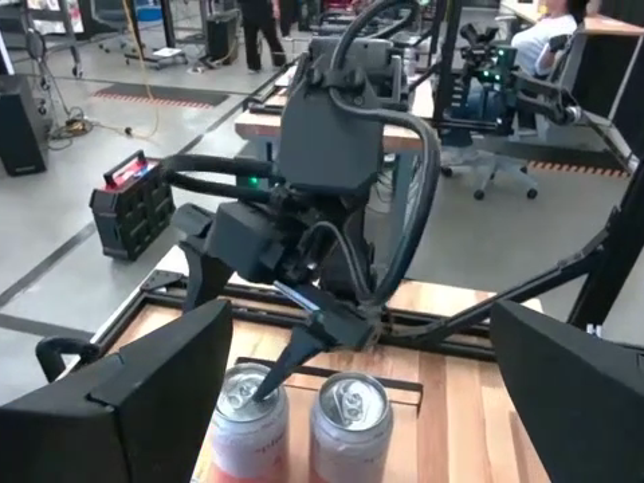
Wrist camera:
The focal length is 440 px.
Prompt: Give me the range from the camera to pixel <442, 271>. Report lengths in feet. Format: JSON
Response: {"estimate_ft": 8}

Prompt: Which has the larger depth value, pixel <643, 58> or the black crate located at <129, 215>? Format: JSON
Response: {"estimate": "pixel <643, 58>"}

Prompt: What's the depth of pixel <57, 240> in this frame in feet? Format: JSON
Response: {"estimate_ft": 8}

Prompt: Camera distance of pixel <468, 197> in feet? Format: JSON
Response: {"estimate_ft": 10}

